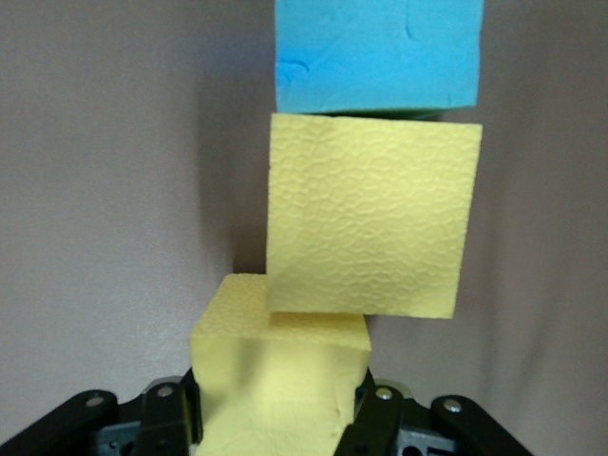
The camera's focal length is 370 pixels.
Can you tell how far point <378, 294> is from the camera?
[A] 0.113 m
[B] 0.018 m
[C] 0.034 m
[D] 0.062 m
A
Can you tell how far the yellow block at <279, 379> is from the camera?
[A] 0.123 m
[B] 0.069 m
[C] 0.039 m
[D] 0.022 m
A
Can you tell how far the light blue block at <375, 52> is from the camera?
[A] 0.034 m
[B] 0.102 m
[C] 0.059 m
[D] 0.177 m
B
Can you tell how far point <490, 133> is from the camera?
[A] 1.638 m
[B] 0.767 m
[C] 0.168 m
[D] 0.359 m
C
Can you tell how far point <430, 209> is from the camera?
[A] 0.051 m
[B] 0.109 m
B
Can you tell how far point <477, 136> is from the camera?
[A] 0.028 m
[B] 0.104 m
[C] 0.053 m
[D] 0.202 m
B
